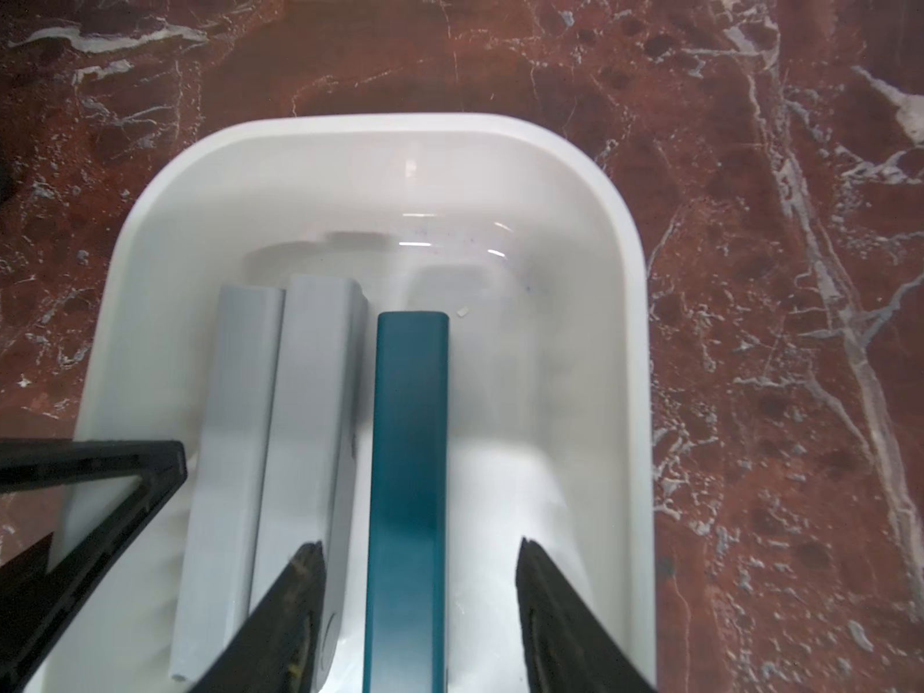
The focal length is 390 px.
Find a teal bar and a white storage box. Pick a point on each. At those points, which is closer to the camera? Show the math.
Teal bar: pixel (405, 593), depth ≈ 13.0 cm
White storage box: pixel (474, 222), depth ≈ 17.8 cm
Depths: 13.0 < 17.8
Answer: teal bar
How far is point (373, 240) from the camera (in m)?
0.187
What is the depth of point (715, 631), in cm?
14.8
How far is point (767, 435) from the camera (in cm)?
15.6
